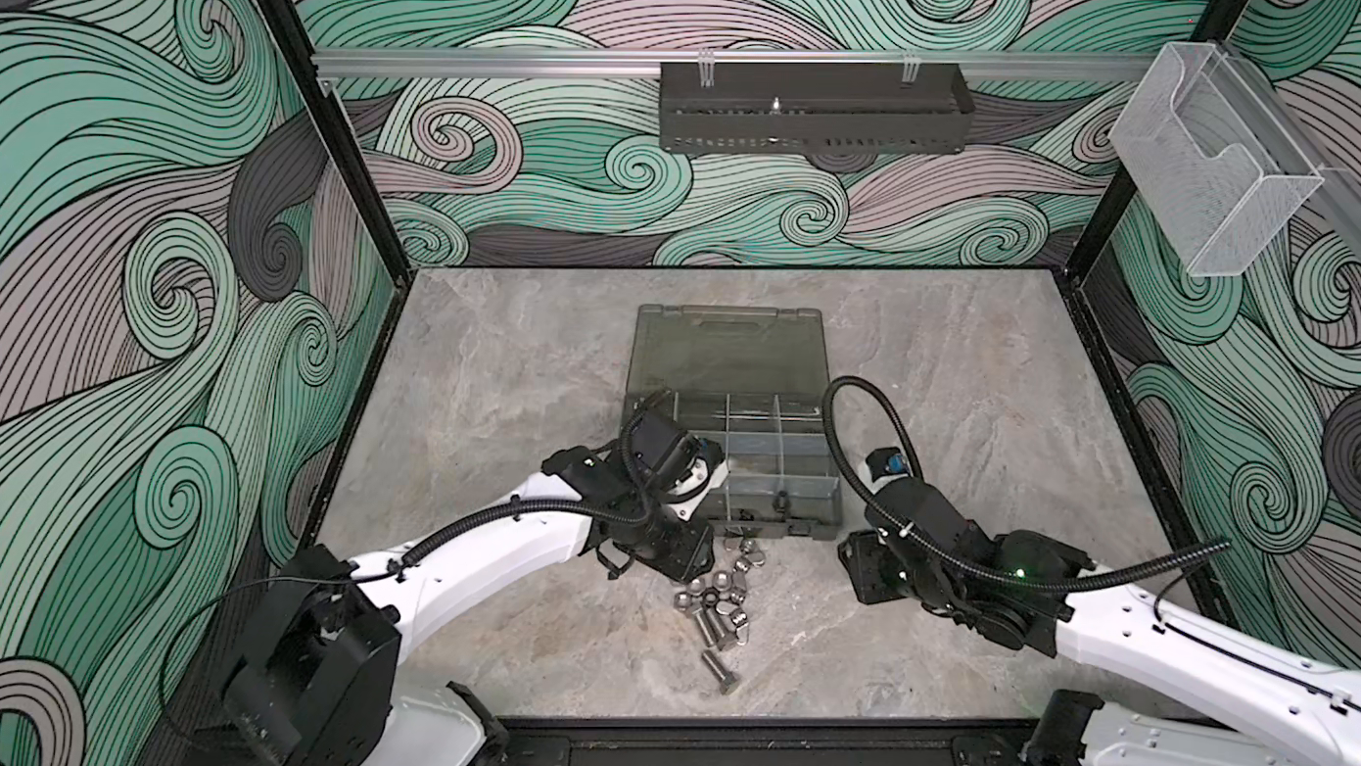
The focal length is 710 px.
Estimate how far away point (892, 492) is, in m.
0.634
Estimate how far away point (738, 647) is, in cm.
83.6
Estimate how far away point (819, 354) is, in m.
1.104
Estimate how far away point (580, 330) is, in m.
1.151
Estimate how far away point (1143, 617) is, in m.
0.502
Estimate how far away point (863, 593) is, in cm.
69.6
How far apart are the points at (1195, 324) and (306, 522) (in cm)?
127.1
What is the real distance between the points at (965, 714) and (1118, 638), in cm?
36.5
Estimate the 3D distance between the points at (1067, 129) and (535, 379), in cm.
89.1
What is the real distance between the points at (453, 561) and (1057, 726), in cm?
57.3
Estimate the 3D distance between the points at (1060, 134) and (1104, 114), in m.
0.062
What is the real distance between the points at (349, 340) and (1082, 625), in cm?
104.3
